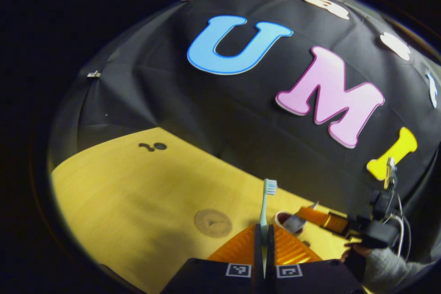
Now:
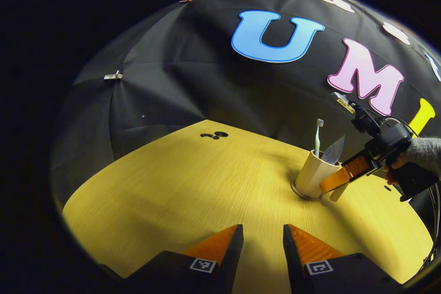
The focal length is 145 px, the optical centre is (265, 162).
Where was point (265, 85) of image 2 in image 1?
[210, 98]
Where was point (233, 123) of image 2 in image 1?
[180, 134]
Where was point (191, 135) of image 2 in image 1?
[131, 143]
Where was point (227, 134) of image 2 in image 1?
[165, 147]
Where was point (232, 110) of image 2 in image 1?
[178, 121]
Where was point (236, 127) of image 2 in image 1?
[182, 139]
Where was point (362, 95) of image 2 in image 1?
[319, 120]
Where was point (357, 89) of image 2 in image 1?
[314, 111]
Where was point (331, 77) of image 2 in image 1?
[281, 95]
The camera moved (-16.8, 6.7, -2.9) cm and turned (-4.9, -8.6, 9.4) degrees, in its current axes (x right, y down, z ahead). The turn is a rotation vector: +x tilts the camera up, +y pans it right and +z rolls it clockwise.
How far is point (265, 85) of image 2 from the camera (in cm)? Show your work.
Match in image 1: (210, 98)
Lens distortion: too large to triangulate
Depth by eye ≈ 47.1 cm
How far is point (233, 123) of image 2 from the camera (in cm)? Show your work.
Match in image 1: (180, 134)
Lens distortion: too large to triangulate
Depth by eye ≈ 59.6 cm
